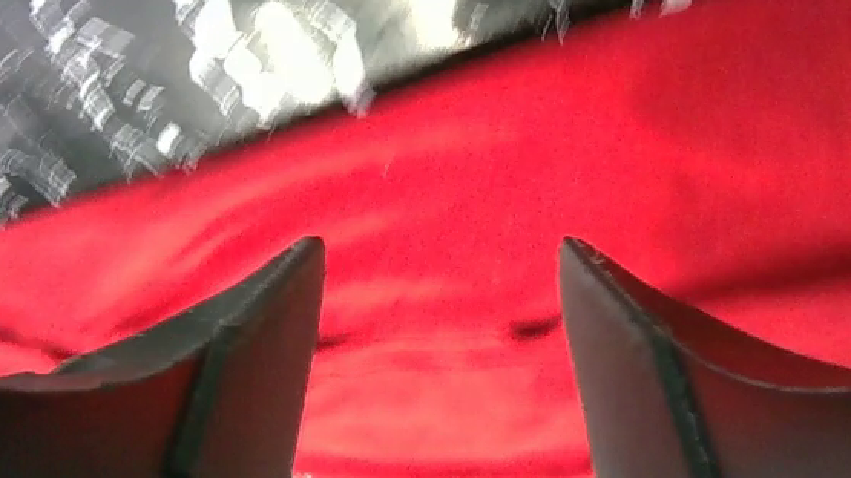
**Tell me the sideways distance I'd have to cover to line up with the red cloth located at (732, 143). Use centimeters. Use signs: + is right.**
+8.5

**In the approach direction, what's the distance between the fingertips and the red cloth located at (732, 143) (centimeters)?**
3.7

